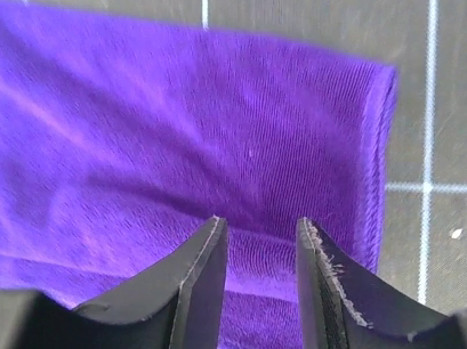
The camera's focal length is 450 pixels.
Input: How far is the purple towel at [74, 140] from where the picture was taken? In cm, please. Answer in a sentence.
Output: From the lens, the purple towel is about 23.1 cm away.
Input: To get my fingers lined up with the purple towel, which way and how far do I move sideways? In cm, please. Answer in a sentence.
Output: For the fingers to line up with the purple towel, the hand should shift 9.8 cm to the left.
